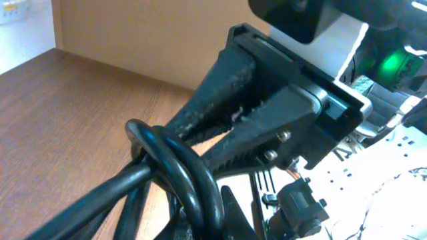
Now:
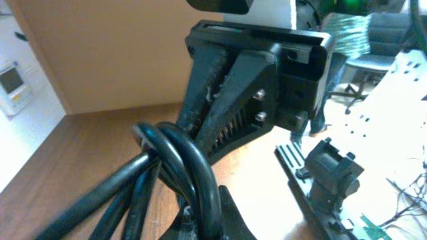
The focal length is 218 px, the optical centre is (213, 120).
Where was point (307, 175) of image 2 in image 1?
[272, 203]
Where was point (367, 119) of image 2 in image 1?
[349, 174]
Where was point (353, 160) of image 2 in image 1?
[324, 207]
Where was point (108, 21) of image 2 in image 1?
out of view
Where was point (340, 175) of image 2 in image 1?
[307, 217]
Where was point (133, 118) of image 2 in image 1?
[124, 81]
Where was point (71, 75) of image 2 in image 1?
[78, 10]
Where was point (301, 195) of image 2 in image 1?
[260, 219]
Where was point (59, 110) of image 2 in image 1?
[49, 39]
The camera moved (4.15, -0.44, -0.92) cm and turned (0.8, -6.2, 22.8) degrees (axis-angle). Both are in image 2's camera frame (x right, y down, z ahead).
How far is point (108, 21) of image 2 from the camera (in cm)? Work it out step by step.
Same point in image 1: out of view, so can't triangulate
Depth by eye ≈ 71.9 cm
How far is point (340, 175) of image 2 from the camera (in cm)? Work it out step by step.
Same point in image 1: (307, 217)
Lens distortion: small
With the camera's turn undone = (307, 217) rotated by (-0.8, 6.2, -22.8) degrees = (370, 175)
Parallax in x = 370 - 340 = 30 px
Pixels from centre = 370 - 213 = 157 px
Depth = (focal length · move right - pixels from centre · move ahead) / parallax = (218 · 4.15 - 157 · (-0.92)) / 30 = (904.7 - (-144.44)) / 30 = 1049.14 / 30 = 35.0 cm
